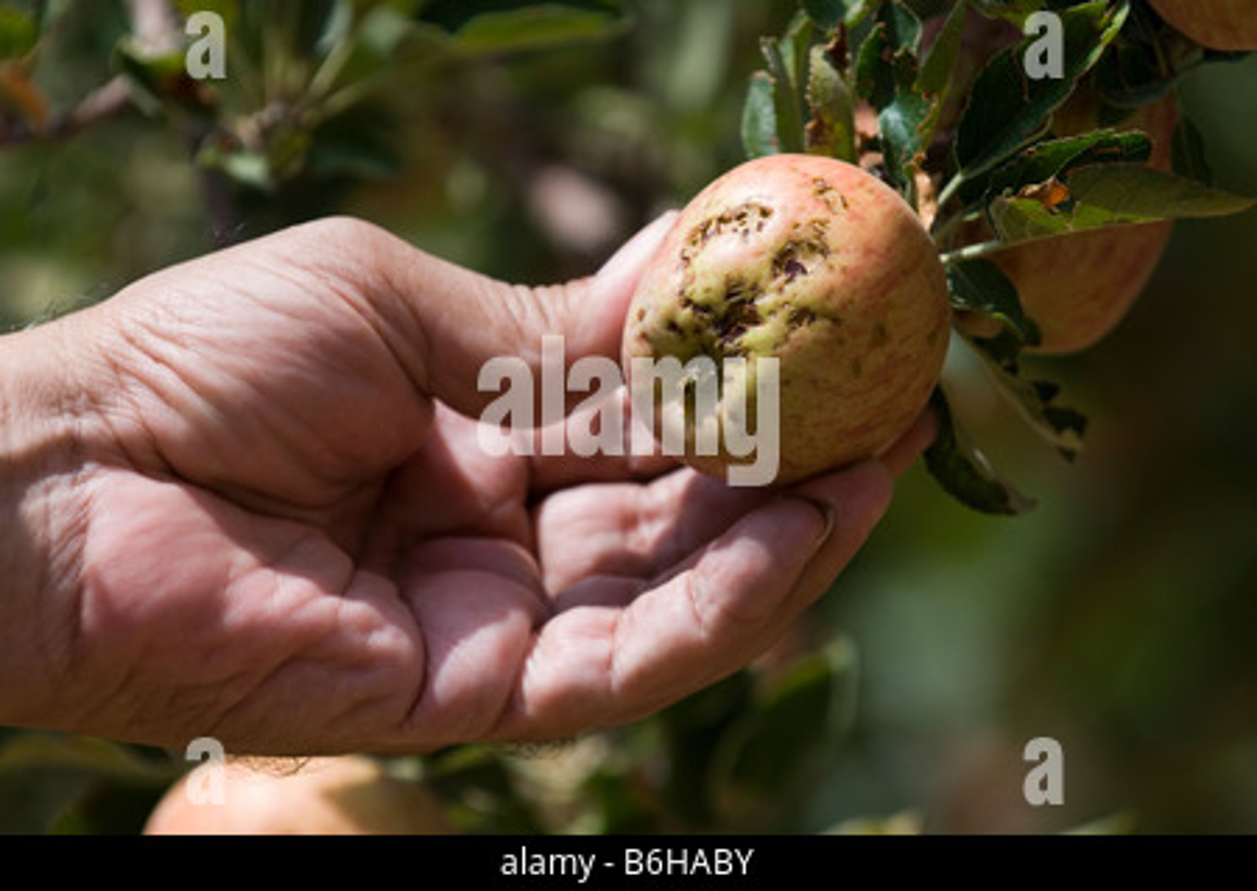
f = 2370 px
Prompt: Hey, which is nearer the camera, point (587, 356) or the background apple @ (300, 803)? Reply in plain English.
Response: Comparing point (587, 356) with the background apple @ (300, 803), the nearer to the camera is point (587, 356).

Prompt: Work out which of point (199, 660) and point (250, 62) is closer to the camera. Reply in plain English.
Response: Comparing point (199, 660) with point (250, 62), the nearer to the camera is point (199, 660).

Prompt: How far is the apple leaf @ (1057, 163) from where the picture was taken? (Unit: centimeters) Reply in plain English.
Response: The image puts the apple leaf @ (1057, 163) at a depth of 45 cm.

